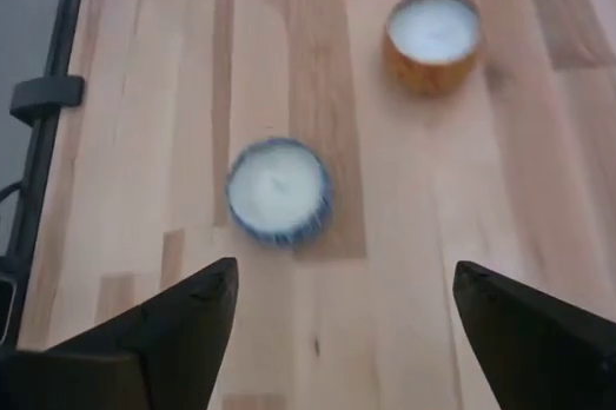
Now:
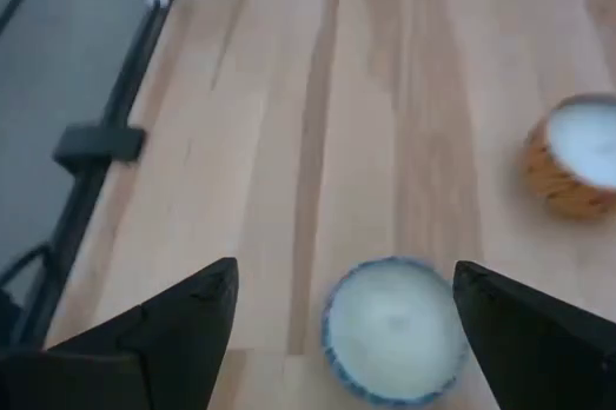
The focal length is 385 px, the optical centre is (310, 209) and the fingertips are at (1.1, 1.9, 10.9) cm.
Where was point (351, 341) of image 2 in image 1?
[248, 201]
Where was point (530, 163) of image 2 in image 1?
[387, 54]
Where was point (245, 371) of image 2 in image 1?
[185, 246]
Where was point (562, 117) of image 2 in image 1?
[403, 14]
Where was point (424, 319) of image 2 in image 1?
[301, 182]
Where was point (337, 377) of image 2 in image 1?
[249, 236]
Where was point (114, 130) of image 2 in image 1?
[57, 82]
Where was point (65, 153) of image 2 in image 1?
[19, 108]
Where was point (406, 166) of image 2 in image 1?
[297, 72]
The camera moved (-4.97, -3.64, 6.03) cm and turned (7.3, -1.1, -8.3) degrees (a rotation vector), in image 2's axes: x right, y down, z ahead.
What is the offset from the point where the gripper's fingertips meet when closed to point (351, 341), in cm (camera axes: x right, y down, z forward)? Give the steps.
Match in image 1: (248, 201)
Lens distortion: small
Without the rotation = (248, 201) rotated by (-7.3, 1.1, 8.3) degrees = (254, 242)
Shift in y = 242 - 341 = -99 px
Pixels from centre = 242 - 209 = 33 px
Depth = (focal length · move down - pixels from centre · move ahead) / shift = (385 · (-3.64) - 33 · 6.03) / (-99) = (-1401.4 - 198.99) / (-99) = -1600.39 / (-99) = 16.2 cm
Right of the camera = (x - centre x) · depth / focal length = (351 - 310) · 16.2 / 385 = 1.7 cm
Down from the camera = (y - centre y) · depth / focal length = (341 - 209) · 16.2 / 385 = 5.6 cm
From the fingertips = (right, down, depth) - fingertips = (1.7, 5.6, 16.2) - (1.1, 1.9, 10.9) = (0.6, 3.7, 5.3) cm
Between the fingers? no
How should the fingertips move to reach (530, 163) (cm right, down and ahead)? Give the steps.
Match in image 1: (387, 54)
Lens distortion: small
Without the rotation = (387, 54) rotated by (-7.3, 1.1, 8.3) degrees = (409, 120)
Shift in x = 409 - 530 = -121 px
Pixels from centre = 409 - 310 = 99 px
Depth = (focal length · move right - pixels from centre · move ahead) / shift = (385 · (-4.97) - 99 · 6.03) / (-121) = (-1913.45 - 596.97) / (-121) = -2510.42 / (-121) = 20.7 cm
Right of the camera ≈ 12.0 cm
Down from the camera ≈ -2.5 cm
From the fingertips = (right, down, depth) - fingertips = (12.0, -2.5, 20.7) - (1.1, 1.9, 10.9) = (10.9, -4.4, 9.8) cm
Between the fingers? no
